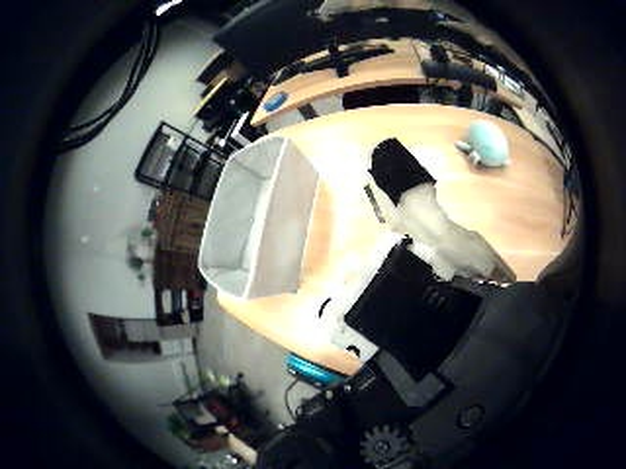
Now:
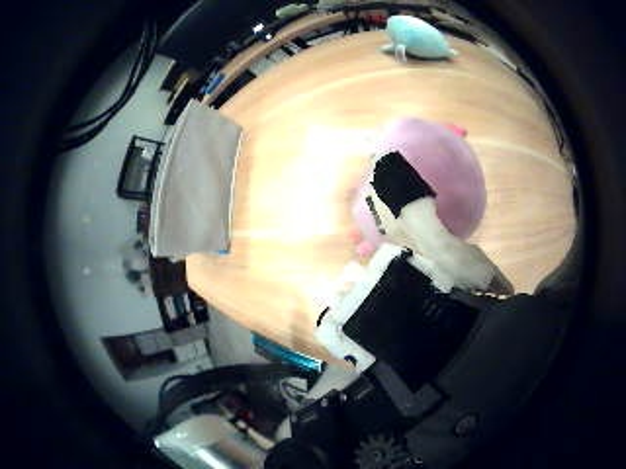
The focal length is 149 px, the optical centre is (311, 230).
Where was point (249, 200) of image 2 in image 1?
[329, 253]
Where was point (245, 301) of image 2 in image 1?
[308, 336]
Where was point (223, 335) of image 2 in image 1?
[215, 336]
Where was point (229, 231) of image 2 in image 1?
[300, 274]
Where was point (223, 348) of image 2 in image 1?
[211, 349]
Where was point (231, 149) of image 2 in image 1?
[310, 196]
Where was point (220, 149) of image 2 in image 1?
[303, 196]
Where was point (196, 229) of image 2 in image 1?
[280, 275]
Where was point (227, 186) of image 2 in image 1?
[305, 233]
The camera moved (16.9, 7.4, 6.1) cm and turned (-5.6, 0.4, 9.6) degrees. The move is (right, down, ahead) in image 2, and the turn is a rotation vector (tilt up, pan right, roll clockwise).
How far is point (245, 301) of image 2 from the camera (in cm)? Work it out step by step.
Same point in image 1: (308, 336)
Lens distortion: too large to triangulate
Estimated depth ≈ 27.9 cm
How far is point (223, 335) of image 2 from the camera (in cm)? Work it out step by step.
Same point in image 1: (215, 336)
Lens distortion: too large to triangulate
Estimated depth ≈ 176.7 cm
